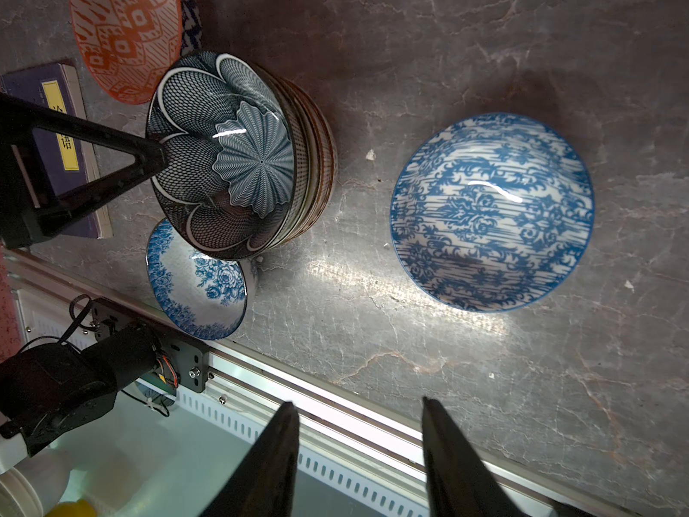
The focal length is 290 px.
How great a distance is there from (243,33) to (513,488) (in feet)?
1.58

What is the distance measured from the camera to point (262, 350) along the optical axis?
354mm

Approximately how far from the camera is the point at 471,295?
0.20 meters

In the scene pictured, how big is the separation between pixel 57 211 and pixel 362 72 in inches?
8.52

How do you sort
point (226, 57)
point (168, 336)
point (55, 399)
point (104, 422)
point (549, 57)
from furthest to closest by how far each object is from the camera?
point (104, 422)
point (168, 336)
point (55, 399)
point (549, 57)
point (226, 57)

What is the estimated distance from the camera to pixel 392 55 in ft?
0.73

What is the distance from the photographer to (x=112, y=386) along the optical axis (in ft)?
1.10

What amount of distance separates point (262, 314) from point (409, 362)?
0.17 metres

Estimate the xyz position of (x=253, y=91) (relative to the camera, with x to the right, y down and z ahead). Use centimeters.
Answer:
(-5.7, -9.8, 18.4)

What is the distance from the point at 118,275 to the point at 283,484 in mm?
438

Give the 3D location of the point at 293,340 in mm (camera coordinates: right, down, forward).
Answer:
(-58, 87, 334)

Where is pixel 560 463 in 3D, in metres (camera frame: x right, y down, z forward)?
(0.200, 0.177, 0.263)

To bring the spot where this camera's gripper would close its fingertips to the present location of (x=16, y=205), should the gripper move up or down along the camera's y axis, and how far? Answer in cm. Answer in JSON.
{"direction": "up", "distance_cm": 7.2}

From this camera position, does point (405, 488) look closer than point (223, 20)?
No

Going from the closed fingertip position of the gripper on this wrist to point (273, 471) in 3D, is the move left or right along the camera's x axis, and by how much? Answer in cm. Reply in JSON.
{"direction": "left", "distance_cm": 2.2}

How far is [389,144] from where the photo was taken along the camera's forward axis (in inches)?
9.51

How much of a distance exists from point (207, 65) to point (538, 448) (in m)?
0.39

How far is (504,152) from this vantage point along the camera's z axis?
0.642 ft

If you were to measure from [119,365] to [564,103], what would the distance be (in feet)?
1.63

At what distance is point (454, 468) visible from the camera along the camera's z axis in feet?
0.22

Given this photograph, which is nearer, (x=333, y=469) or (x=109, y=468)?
(x=333, y=469)

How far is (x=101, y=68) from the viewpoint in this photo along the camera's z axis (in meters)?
0.26

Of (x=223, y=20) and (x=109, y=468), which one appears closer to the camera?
(x=223, y=20)

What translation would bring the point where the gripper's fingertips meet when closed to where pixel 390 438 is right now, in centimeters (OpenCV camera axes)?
(4.7, 13.4, 22.3)

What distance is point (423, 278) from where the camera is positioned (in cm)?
20.8

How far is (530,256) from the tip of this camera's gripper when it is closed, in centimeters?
17.3

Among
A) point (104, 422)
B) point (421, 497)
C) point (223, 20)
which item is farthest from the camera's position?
point (104, 422)
